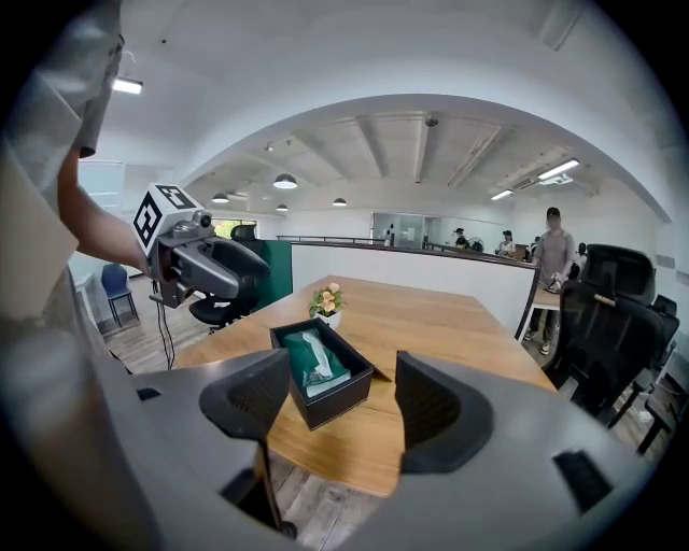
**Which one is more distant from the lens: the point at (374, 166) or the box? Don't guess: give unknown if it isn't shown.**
The point at (374, 166).

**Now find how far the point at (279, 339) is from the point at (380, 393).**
Approx. 0.8 ft.

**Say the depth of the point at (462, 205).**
Approx. 15.8 ft.

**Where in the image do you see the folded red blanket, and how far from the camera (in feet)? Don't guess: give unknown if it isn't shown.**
unknown

